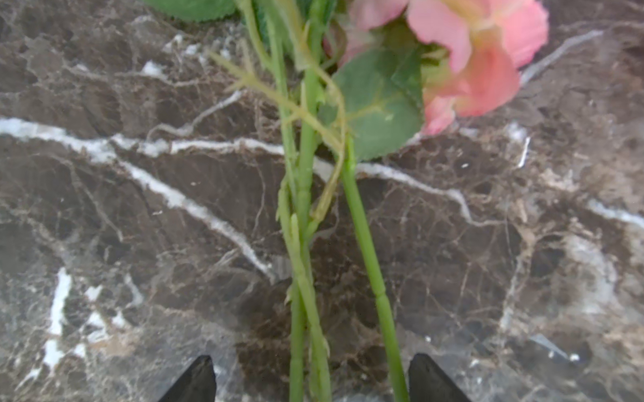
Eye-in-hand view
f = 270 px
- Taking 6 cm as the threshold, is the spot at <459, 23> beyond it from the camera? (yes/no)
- Yes
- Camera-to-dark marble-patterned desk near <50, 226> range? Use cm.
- About 11.2 cm
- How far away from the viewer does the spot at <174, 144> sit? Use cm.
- About 11.7 cm
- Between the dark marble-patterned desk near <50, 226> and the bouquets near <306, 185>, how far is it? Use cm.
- About 11.3 cm
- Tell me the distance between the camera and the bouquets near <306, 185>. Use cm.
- About 10.5 cm
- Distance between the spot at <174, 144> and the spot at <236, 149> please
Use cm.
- About 2.7 cm
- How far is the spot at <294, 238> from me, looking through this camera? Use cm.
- About 10.0 cm
